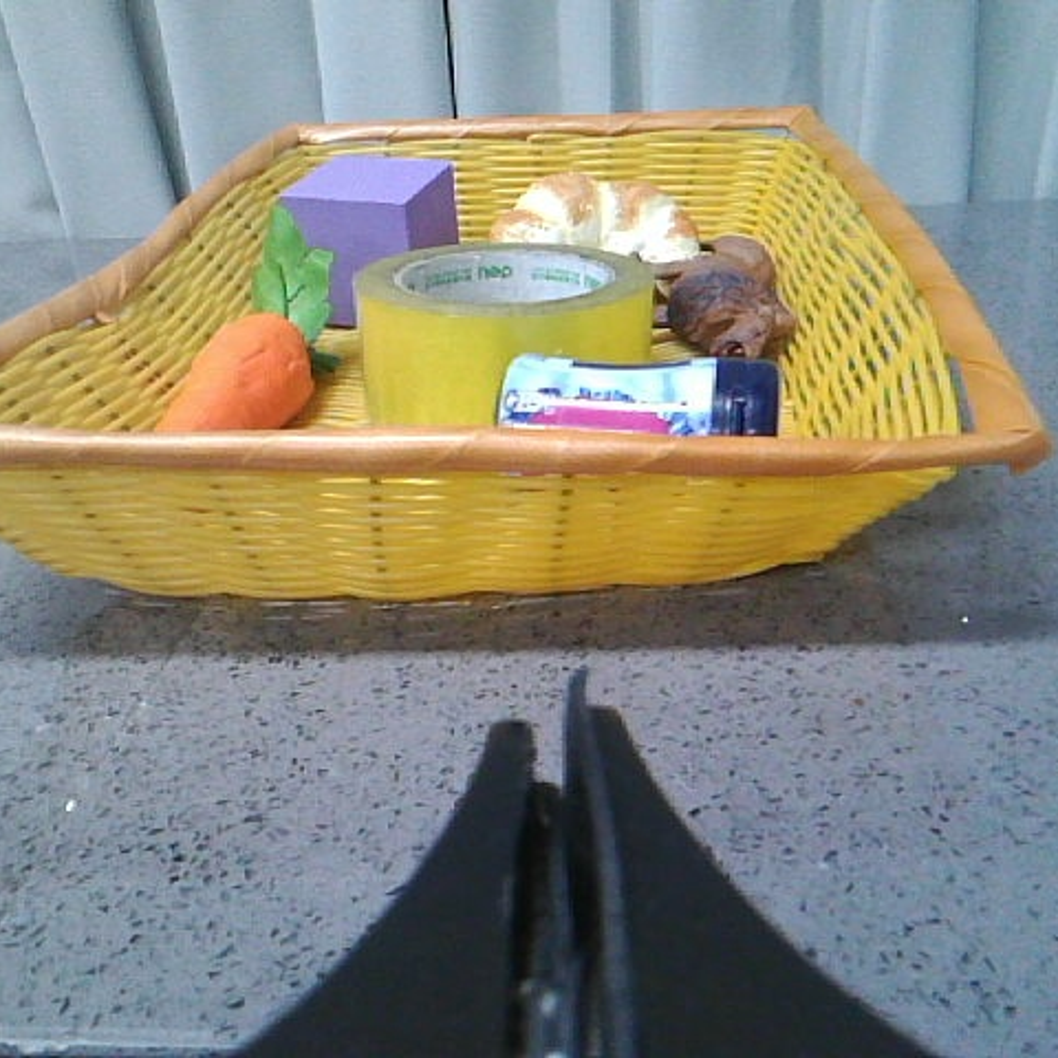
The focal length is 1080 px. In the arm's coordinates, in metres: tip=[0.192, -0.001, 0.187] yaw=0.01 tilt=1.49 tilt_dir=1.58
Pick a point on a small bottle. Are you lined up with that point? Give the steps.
Small bottle: pixel (635, 395)
Spot straight below the gripper: below the image
Offset right in the image ≈ 0.022 m
Offset up in the image ≈ 0.193 m
Image right, in the arm's axes = (cos(yaw), sin(yaw)) = (cos(0.01), sin(0.01)) = (1.000, 0.010)
Image up, in the arm's axes = (-sin(yaw), cos(yaw)) = (-0.010, 1.000)
Move = offset right · image right + offset up · image up = 0.022 · (1.000, 0.010) + 0.193 · (-0.010, 1.000) = (0.020, 0.193) m
Target = tip + move = (0.192, -0.001) + (0.020, 0.193) = (0.212, 0.192) m
Length of the move = √(0.020² + 0.193²) = 0.194 m
Lined up (within 0.02 m)? 0.194 ≥ 0.02, so no
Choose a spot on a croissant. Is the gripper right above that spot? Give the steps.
Croissant: pixel (594, 212)
Spot straight below the gripper: below the image
Offset right in the image ≈ 0.021 m
Offset up in the image ≈ 0.405 m
Image right, in the arm's axes = (cos(yaw), sin(yaw)) = (cos(0.01), sin(0.01)) = (1.000, 0.010)
Image up, in the arm's axes = (-sin(yaw), cos(yaw)) = (-0.010, 1.000)
Move = offset right · image right + offset up · image up = 0.021 · (1.000, 0.010) + 0.405 · (-0.010, 1.000) = (0.017, 0.405) m
Target = tip + move = (0.192, -0.001) + (0.017, 0.405) = (0.209, 0.404) m
Length of the move = √(0.017² + 0.405²) = 0.405 m
Lined up (within 0.02 m)? 0.405 ≥ 0.02, so no
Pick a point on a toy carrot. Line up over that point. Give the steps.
Toy carrot: pixel (241, 373)
Spot straight below the gripper: below the image
Offset right in the image ≈ -0.109 m
Offset up in the image ≈ 0.269 m
Image right, in the arm's axes = (cos(yaw), sin(yaw)) = (cos(0.01), sin(0.01)) = (1.000, 0.010)
Image up, in the arm's axes = (-sin(yaw), cos(yaw)) = (-0.010, 1.000)
Move = offset right · image right + offset up · image up = -0.109 · (1.000, 0.010) + 0.269 · (-0.010, 1.000) = (-0.112, 0.268) m
Target = tip + move = (0.192, -0.001) + (-0.112, 0.268) = (0.080, 0.267) m
Length of the move = √((-0.112)² + 0.268²) = 0.290 m
Lined up before the move (within 0.02 m)? 0.290 ≥ 0.02, so no
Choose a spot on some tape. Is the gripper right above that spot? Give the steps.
Tape: pixel (503, 331)
Spot straight below the gripper: below the image
Offset right in the image ≈ -0.016 m
Offset up in the image ≈ 0.253 m
Image right, in the arm's axes = (cos(yaw), sin(yaw)) = (cos(0.01), sin(0.01)) = (1.000, 0.010)
Image up, in the arm's axes = (-sin(yaw), cos(yaw)) = (-0.010, 1.000)
Move = offset right · image right + offset up · image up = -0.016 · (1.000, 0.010) + 0.253 · (-0.010, 1.000) = (-0.019, 0.253) m
Target = tip + move = (0.192, -0.001) + (-0.019, 0.253) = (0.173, 0.252) m
Length of the move = √((-0.019)² + 0.253²) = 0.254 m
Lined up (within 0.02 m)? 0.254 ≥ 0.02, so no
